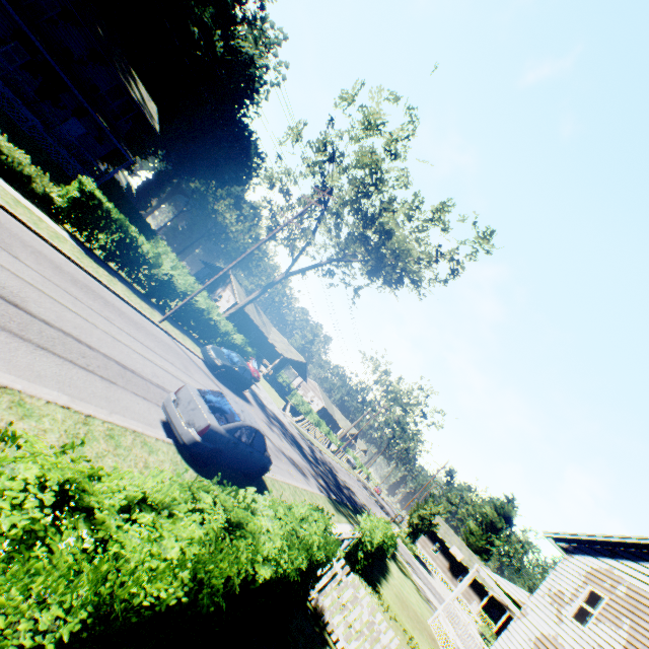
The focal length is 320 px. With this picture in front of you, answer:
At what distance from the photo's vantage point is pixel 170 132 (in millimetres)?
51312

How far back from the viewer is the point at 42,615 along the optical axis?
1849 millimetres

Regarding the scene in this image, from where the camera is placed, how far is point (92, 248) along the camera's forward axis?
15680 mm

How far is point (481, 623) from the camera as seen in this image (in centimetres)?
4238

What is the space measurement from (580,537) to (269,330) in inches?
1785

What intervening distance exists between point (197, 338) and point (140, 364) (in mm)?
12410

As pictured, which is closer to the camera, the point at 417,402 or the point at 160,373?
the point at 160,373

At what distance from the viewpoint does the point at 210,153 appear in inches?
2138

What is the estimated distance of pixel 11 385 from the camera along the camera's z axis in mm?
4988

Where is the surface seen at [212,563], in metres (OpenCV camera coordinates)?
(-1.05, 2.23, 3.04)

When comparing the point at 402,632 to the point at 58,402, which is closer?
the point at 58,402

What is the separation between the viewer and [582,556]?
14.9 metres

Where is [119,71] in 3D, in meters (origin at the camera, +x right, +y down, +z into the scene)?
(-16.63, -20.49, 26.28)

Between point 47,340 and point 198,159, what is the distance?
5865cm

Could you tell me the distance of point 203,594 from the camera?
9.83 ft

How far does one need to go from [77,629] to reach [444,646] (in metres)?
22.6

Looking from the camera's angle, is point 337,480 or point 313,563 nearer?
point 313,563

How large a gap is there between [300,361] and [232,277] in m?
16.9

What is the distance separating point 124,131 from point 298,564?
36.5 m

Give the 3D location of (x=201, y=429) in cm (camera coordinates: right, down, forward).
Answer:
(-306, 261, 805)

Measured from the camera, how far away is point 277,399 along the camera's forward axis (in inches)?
1690

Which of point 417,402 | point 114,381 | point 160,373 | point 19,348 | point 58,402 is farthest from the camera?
point 417,402

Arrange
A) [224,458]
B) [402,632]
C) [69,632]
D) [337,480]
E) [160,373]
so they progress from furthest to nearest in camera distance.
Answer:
[337,480], [402,632], [160,373], [224,458], [69,632]
